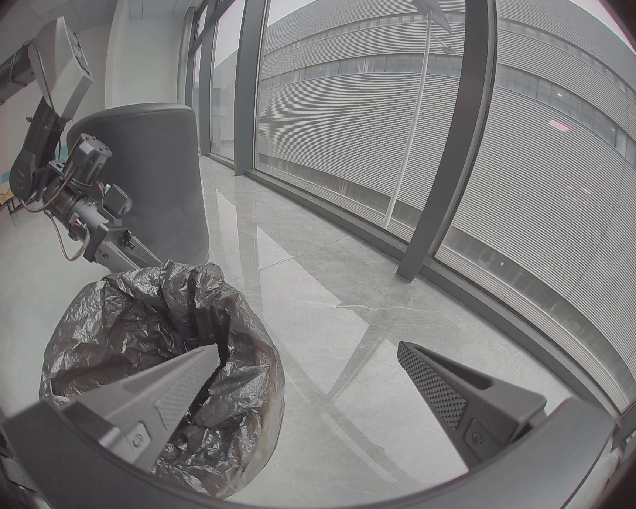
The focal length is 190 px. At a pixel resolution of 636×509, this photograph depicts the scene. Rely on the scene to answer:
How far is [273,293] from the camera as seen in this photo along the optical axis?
49.0 centimetres

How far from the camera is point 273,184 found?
1.129 m

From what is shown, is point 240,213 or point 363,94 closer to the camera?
point 363,94

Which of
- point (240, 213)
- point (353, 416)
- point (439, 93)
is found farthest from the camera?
point (240, 213)

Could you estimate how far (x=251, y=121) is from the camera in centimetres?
115.9

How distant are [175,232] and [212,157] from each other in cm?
212.5

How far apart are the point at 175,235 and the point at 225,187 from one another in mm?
916

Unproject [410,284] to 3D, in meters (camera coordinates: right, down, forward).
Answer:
(0.304, 0.097, 0.594)

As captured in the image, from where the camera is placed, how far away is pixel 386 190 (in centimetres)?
71.1

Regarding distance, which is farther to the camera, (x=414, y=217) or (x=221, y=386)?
(x=414, y=217)

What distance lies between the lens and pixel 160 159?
259 millimetres

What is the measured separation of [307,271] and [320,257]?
8.8 centimetres

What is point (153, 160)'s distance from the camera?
0.814ft

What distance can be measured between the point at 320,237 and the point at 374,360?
1.629 ft

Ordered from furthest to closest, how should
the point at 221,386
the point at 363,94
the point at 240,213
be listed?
the point at 240,213, the point at 363,94, the point at 221,386

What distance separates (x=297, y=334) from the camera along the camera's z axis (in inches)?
15.86

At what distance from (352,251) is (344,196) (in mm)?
306

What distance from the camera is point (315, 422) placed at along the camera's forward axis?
26.1 centimetres

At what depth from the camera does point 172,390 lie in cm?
4.7

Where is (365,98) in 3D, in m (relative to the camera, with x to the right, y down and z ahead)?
(0.198, -0.610, 0.616)

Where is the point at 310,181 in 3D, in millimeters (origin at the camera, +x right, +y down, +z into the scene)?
(-38, -390, 995)

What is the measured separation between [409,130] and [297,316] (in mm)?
690

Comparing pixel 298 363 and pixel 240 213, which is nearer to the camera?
pixel 298 363
